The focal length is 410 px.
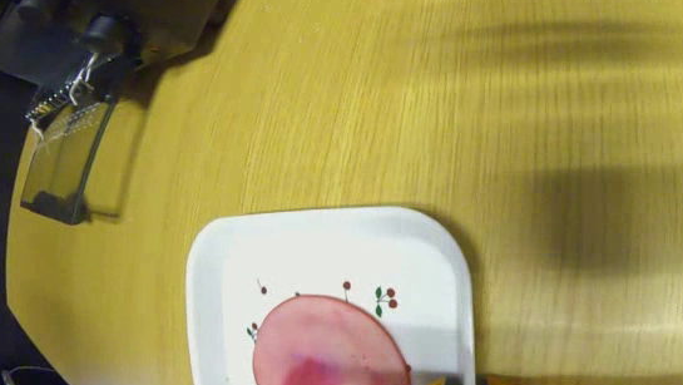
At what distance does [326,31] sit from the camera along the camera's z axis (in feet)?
0.774

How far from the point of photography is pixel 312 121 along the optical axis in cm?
22.0

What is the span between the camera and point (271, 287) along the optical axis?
7.96 inches

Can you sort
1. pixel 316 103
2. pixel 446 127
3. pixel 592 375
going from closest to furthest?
1. pixel 592 375
2. pixel 446 127
3. pixel 316 103

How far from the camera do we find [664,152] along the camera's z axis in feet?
0.380

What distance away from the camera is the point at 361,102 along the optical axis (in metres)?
0.203

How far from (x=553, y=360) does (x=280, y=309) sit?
0.421 ft

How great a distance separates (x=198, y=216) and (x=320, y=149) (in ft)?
0.363

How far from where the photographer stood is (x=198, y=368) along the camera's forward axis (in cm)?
20.6

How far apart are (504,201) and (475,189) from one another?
0.043 ft

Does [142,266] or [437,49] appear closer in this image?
[437,49]

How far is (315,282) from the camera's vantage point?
7.37 inches

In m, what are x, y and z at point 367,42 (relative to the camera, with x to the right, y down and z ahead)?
(0.009, -0.094, 0.212)

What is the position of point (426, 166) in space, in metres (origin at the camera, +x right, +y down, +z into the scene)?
(0.036, -0.013, 0.172)

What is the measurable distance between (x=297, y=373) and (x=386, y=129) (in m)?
0.138

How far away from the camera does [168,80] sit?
35.0cm

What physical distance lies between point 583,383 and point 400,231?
0.099m

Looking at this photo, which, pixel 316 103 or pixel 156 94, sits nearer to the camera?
pixel 316 103

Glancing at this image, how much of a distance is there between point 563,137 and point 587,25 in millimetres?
65

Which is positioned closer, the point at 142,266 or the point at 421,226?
the point at 421,226

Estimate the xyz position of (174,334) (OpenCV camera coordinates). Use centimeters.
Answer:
(-12.8, 10.9, 26.4)

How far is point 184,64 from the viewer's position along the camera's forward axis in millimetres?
339

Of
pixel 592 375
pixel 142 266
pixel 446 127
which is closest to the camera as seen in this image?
pixel 592 375
